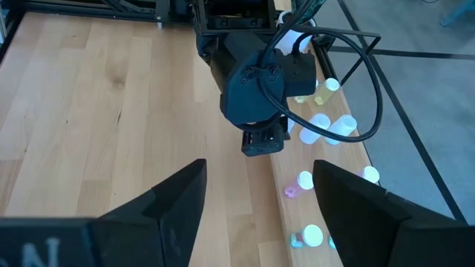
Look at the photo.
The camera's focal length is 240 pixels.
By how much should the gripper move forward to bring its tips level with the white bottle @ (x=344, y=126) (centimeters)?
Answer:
30.3 centimeters
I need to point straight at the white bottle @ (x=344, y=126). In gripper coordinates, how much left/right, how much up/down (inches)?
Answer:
right 6.9 inches and down 3.3 inches
